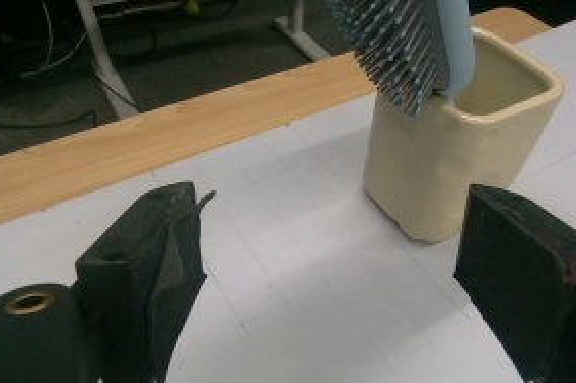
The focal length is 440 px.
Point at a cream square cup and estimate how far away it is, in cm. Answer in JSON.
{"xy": [465, 144], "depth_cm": 22.8}
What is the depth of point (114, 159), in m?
0.370
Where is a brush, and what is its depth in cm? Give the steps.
Pixel: (408, 35)
Opposite edges: (357, 57), (473, 57)
Size in the image = 473 - 357 = 116 px
True size ≈ 5.4 cm
Depth = focal length · true size / size in the image = 440 · 5.4 / 116 = 20.5 cm
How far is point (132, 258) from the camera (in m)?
0.075
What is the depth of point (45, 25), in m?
1.498
